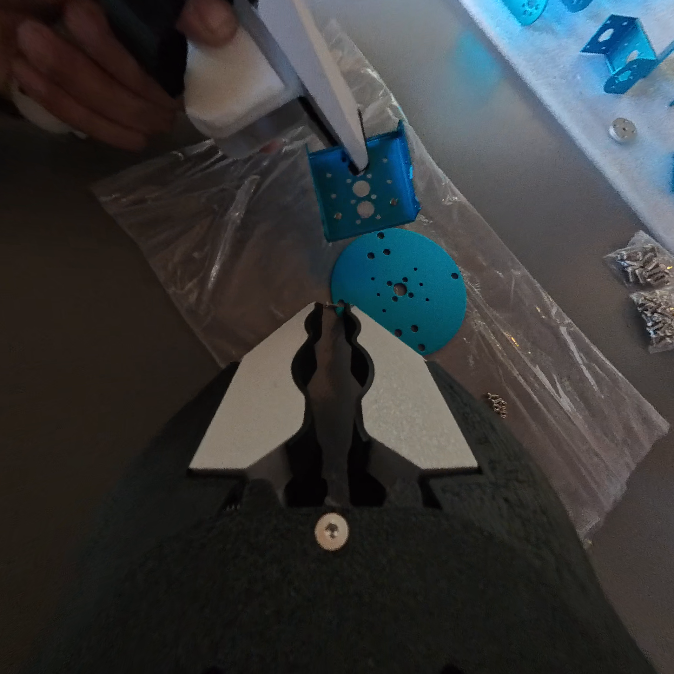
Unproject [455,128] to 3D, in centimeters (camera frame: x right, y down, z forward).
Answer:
(8.3, -14.7, 20.0)

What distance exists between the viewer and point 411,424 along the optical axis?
74 millimetres

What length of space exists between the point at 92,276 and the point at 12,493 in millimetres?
101

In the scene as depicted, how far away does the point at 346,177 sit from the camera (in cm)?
13.3

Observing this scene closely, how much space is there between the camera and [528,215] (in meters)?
0.189

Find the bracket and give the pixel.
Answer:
(364, 204)

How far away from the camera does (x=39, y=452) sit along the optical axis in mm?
124

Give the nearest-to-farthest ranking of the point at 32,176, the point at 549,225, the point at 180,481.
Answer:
the point at 180,481 → the point at 32,176 → the point at 549,225

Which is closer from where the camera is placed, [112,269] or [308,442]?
[308,442]

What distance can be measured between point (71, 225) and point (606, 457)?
0.314 metres

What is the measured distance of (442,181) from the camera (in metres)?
0.187

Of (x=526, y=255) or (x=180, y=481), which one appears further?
(x=526, y=255)

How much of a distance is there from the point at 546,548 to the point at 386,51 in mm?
295

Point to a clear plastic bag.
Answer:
[204, 226]

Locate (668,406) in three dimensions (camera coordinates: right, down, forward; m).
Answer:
(0.196, 0.041, 0.167)

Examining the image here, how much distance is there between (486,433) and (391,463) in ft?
0.084

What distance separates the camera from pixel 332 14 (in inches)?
8.30

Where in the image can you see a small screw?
(329,305)

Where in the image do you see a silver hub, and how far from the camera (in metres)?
(621,131), 0.207 metres

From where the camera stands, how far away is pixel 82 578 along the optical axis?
0.156 feet

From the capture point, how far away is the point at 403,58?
0.688 feet
